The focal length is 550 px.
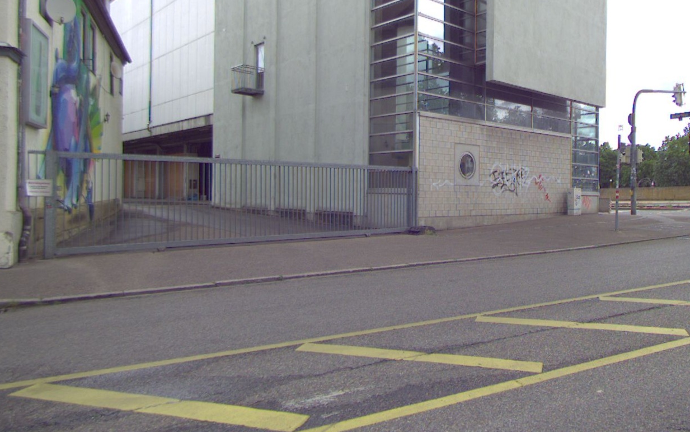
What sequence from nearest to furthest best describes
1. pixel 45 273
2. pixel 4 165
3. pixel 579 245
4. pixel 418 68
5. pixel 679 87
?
pixel 45 273 → pixel 4 165 → pixel 579 245 → pixel 418 68 → pixel 679 87

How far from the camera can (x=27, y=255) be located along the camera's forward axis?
11114 millimetres

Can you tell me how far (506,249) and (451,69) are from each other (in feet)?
29.9

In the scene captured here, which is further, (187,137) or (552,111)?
(187,137)

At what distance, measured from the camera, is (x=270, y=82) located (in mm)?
23876

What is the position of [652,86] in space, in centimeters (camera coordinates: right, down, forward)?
(1555, -626, 2589)

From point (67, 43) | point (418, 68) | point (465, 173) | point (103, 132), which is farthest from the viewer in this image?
point (103, 132)

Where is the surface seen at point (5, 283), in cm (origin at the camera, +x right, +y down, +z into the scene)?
(-484, 92, 875)

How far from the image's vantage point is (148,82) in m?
40.1

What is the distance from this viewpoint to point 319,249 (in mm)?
12289

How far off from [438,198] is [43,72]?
11.3 m

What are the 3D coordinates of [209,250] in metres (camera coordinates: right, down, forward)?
(-2.80, 0.67, 12.13)

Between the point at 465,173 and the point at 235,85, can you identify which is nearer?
the point at 465,173

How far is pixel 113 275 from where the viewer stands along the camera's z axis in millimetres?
9466

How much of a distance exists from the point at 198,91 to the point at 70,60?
18109 millimetres

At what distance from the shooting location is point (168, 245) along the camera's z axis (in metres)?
12.8

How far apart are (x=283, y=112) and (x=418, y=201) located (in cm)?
837

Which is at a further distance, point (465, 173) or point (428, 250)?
point (465, 173)

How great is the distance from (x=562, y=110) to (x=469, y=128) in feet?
21.2

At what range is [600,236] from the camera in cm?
1429

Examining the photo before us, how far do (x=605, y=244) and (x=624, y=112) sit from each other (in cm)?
1486

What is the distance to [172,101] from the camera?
120 ft

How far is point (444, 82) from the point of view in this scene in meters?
19.6
